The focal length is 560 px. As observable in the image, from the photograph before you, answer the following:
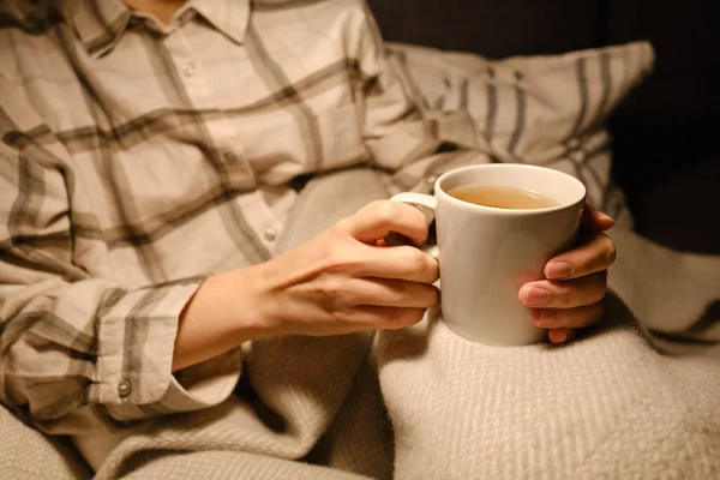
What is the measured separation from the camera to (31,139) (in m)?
0.65

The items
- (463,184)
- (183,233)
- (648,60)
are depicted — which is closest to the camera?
(463,184)

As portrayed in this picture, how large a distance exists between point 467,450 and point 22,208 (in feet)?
1.70

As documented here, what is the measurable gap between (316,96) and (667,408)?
59cm

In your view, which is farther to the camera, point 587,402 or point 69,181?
point 69,181

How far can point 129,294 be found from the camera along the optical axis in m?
0.62

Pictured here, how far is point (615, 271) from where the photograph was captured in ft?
2.58

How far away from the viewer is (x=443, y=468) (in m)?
0.42

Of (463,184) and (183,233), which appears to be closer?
(463,184)

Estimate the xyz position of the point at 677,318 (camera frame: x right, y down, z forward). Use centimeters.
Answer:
(42, 10, 75)

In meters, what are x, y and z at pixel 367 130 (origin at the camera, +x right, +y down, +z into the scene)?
(0.01, -0.17, 0.88)

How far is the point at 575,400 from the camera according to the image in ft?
1.34

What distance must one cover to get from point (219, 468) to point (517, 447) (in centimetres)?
29

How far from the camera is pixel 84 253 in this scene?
0.66m

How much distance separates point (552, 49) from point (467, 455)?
88 centimetres

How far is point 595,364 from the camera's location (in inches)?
17.5

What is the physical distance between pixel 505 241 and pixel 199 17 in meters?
0.58

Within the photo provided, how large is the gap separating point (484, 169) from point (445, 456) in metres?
0.24

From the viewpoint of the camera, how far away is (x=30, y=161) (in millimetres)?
632

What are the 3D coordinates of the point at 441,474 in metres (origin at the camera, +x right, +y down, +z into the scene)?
(0.06, 0.17, 0.42)

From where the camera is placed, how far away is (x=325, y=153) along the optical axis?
0.80 m

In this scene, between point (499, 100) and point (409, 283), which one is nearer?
point (409, 283)

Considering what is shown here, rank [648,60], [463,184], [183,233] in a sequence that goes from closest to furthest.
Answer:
[463,184] < [183,233] < [648,60]
